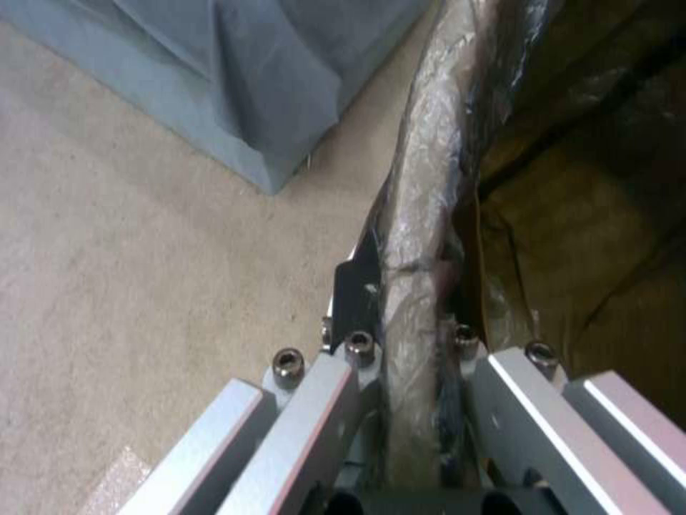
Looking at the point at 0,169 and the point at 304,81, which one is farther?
the point at 0,169

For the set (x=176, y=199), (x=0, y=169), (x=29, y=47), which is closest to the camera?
(x=176, y=199)

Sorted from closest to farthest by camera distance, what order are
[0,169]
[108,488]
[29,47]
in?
[108,488] < [0,169] < [29,47]

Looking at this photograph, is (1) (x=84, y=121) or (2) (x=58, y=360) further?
(1) (x=84, y=121)

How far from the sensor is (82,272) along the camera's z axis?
56.0 centimetres

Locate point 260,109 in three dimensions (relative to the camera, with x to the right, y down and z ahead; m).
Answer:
(-0.104, -0.142, 0.433)

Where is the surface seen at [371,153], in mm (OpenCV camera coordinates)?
(49, -143, 614)

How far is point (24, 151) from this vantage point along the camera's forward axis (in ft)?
2.35

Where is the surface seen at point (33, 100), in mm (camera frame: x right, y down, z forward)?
(-716, -280, 795)

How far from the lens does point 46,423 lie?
453 millimetres

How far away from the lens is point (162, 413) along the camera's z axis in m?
0.45

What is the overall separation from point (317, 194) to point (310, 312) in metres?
0.17

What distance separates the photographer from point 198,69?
1.433ft

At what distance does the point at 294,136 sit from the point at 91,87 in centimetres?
64.3

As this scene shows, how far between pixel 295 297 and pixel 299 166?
7.88 inches

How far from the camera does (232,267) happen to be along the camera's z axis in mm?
535

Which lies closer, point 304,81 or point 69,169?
point 304,81

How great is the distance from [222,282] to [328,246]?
164 millimetres

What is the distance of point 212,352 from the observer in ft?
1.56

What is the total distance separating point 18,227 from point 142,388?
15.47 inches

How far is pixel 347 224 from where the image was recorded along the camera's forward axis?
0.55 metres

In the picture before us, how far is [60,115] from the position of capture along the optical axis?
76.0cm

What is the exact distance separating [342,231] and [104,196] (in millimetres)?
448
